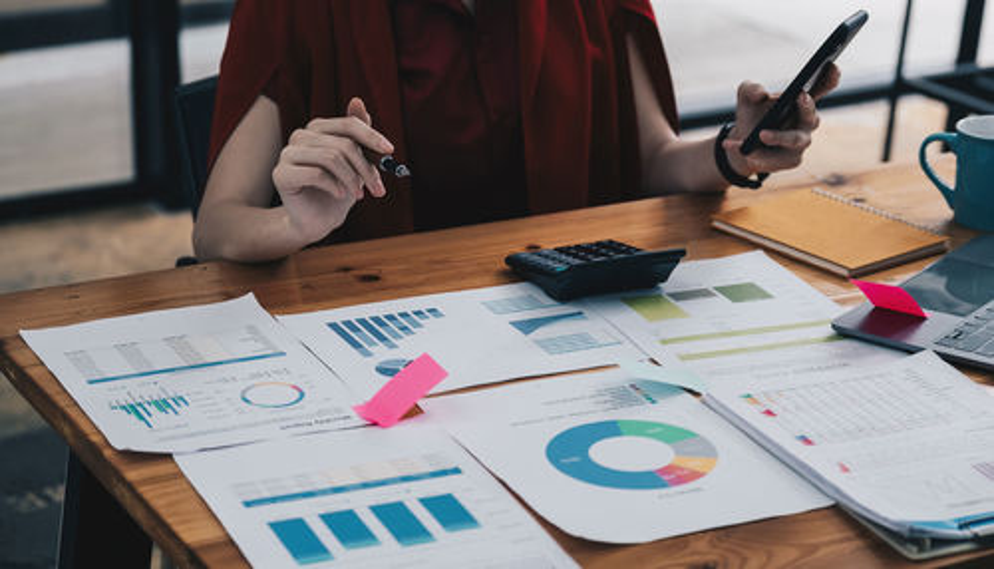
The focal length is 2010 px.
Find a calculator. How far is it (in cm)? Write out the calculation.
Position in the image: (595, 267)
Edge pixels: (511, 267), (682, 257)
Span in the image = sqrt((682 - 511)^2 + (267 - 257)^2) = 171 px
True span ≈ 14.1 cm
Depth = focal length * true span / span in the image = 2010 * 14.1 / 171 = 165.7 cm
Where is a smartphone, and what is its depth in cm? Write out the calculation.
Position in the image: (806, 78)
Edge pixels: (742, 152), (865, 10)
Span in the image = sqrt((865 - 742)^2 + (152 - 10)^2) = 188 px
True span ≈ 16.1 cm
Depth = focal length * true span / span in the image = 2010 * 16.1 / 188 = 172.1 cm
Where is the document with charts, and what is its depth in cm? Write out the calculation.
Position in the image: (621, 458)
Edge pixels: (426, 414), (828, 502)
Span in the image = sqrt((828 - 426)^2 + (502 - 414)^2) = 412 px
True span ≈ 28.6 cm
Depth = focal length * true span / span in the image = 2010 * 28.6 / 412 = 139.5 cm
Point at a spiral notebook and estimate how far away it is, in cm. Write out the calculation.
Position in the image: (831, 231)
Edge pixels: (714, 215), (945, 249)
Span in the image = sqrt((945 - 714)^2 + (249 - 215)^2) = 233 px
True span ≈ 20.8 cm
Depth = focal length * true span / span in the image = 2010 * 20.8 / 233 = 179.4 cm
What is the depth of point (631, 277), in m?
1.658
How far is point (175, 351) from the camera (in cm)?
153.6
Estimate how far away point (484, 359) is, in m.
1.537
